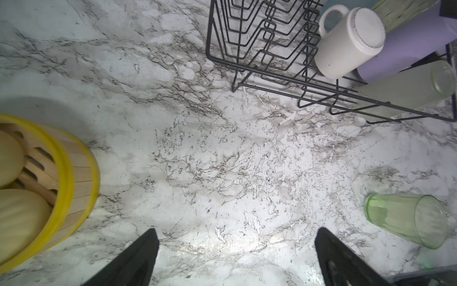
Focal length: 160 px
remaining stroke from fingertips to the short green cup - 12 cm.
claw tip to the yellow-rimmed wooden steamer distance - 21 cm.
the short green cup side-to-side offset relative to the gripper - Right 29 cm.
